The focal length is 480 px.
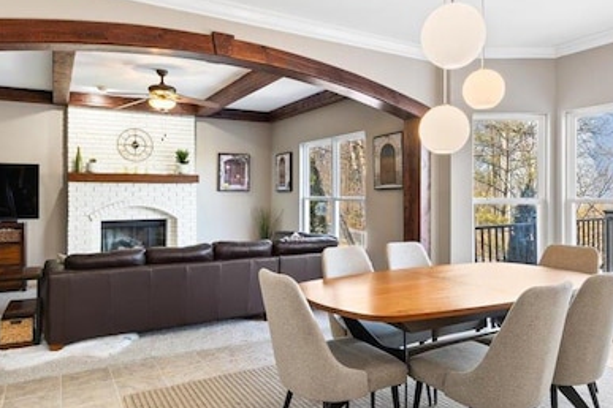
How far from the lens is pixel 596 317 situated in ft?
7.09

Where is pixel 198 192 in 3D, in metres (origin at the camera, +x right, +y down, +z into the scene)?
(-1.75, -0.20, 7.86)

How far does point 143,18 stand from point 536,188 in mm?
3910

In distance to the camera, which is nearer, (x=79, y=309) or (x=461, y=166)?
(x=79, y=309)

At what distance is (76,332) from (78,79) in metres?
3.53

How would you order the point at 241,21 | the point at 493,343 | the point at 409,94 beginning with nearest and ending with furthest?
1. the point at 493,343
2. the point at 241,21
3. the point at 409,94

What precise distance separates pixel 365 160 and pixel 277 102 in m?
1.97

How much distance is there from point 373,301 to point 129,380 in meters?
1.99

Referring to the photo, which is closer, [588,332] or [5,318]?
[588,332]

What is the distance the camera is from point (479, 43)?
2170 millimetres

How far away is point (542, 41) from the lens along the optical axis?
14.5 feet

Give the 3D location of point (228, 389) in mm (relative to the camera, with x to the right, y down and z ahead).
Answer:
(-496, 1200, 3134)

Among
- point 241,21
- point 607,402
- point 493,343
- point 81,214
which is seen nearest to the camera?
point 493,343

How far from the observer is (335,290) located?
251 cm

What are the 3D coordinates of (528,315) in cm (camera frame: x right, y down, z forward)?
(86, 43, 183)

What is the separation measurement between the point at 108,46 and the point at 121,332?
2.29 meters

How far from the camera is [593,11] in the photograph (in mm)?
3681

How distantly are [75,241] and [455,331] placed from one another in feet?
18.0

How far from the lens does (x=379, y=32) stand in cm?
422

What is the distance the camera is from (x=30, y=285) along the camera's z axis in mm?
6444

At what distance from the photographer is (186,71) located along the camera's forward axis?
558cm

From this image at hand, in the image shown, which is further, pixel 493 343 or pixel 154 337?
pixel 154 337

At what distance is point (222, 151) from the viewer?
26.3ft
